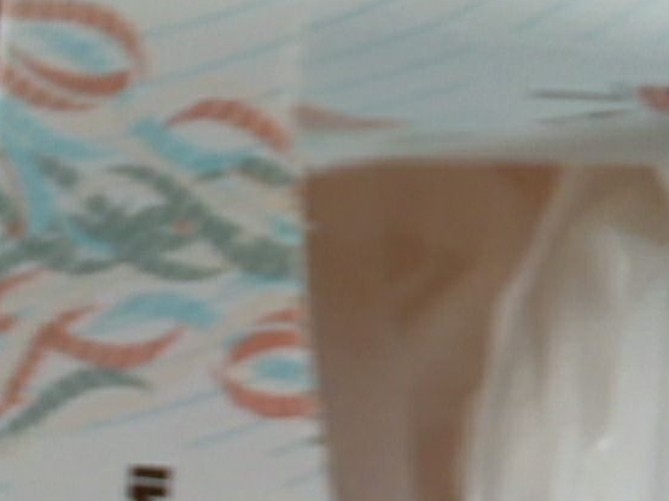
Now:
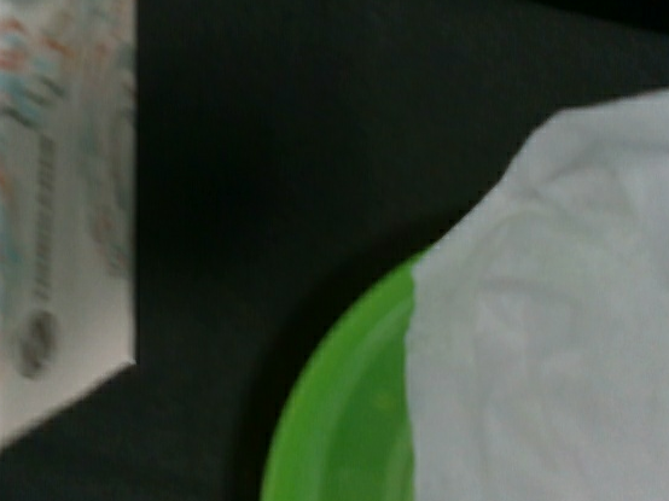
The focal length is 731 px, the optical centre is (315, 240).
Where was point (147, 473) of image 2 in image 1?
out of view
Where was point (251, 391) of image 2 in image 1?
out of view
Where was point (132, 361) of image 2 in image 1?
out of view
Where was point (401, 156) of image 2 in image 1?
out of view
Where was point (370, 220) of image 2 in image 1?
out of view
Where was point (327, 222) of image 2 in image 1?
out of view
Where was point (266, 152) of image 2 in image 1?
out of view
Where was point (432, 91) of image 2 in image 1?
out of view
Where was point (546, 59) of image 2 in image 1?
out of view
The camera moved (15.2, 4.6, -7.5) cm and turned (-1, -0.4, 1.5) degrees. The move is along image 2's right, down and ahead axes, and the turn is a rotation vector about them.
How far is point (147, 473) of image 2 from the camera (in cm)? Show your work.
Match in image 1: out of view, so can't triangulate
Estimated depth ~ 23.2 cm
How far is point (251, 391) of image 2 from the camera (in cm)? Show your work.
Match in image 1: out of view, so can't triangulate
Estimated depth ~ 23.1 cm
